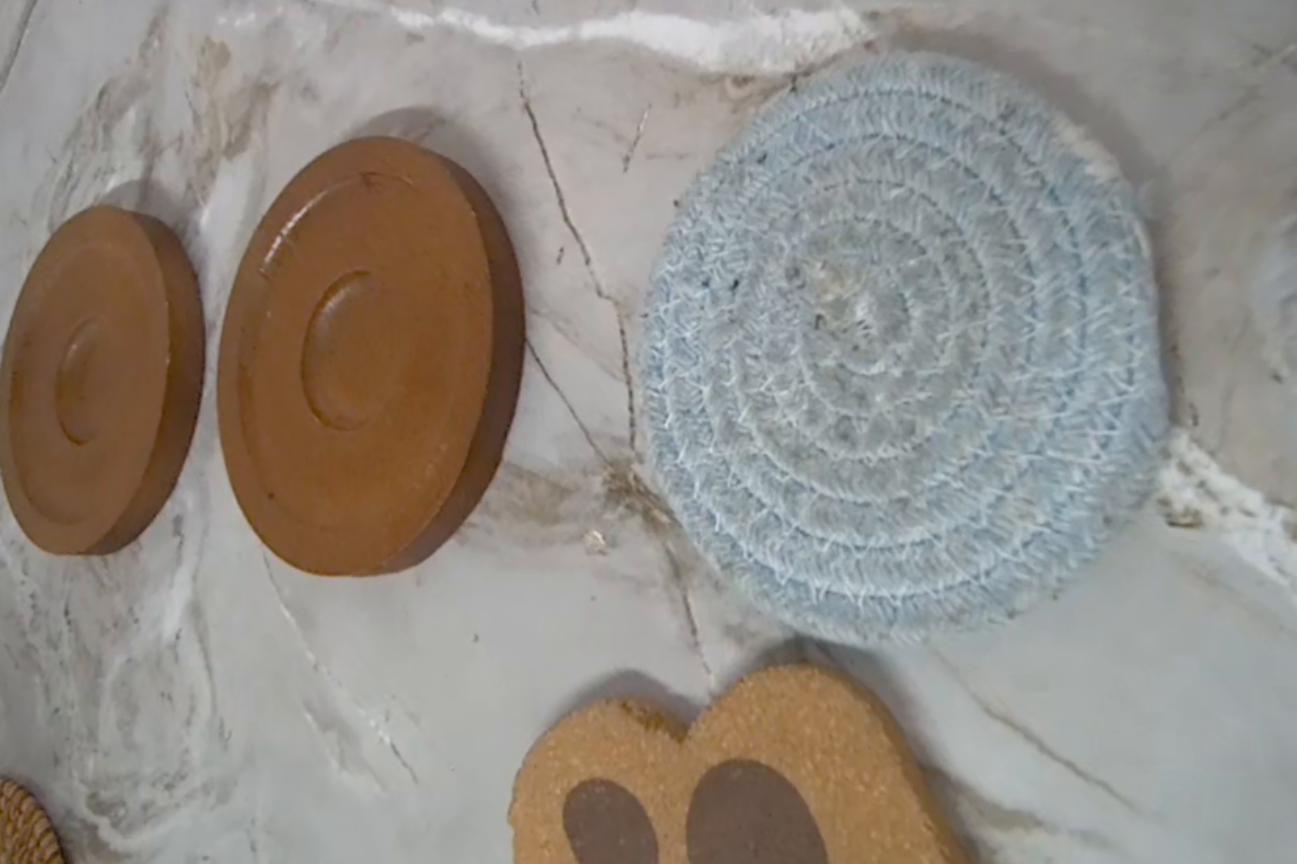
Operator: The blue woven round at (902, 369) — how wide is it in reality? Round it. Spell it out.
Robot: Ten centimetres
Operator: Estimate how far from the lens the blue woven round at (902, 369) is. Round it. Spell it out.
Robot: Twenty centimetres
